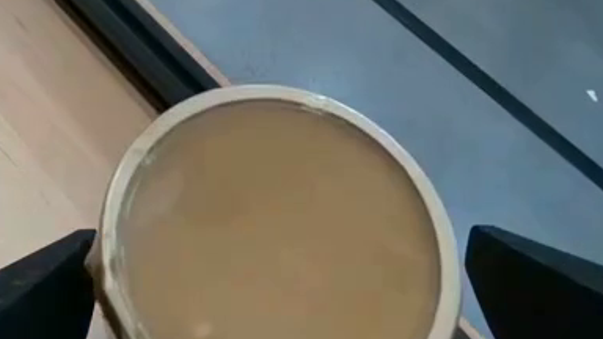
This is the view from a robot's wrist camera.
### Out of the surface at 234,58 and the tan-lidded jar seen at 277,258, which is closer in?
The tan-lidded jar seen at 277,258

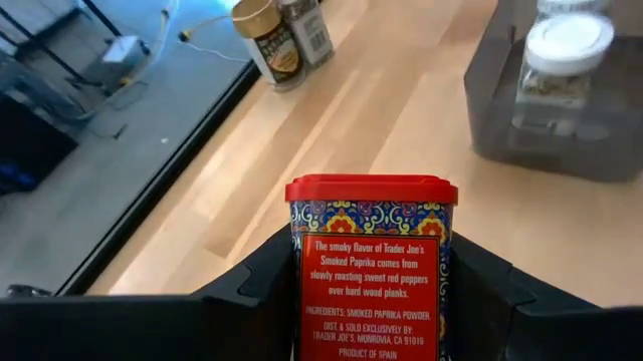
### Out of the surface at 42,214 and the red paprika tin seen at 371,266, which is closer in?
The red paprika tin seen at 371,266

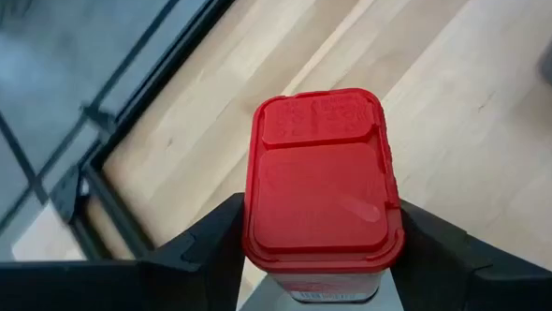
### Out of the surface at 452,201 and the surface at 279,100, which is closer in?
The surface at 279,100

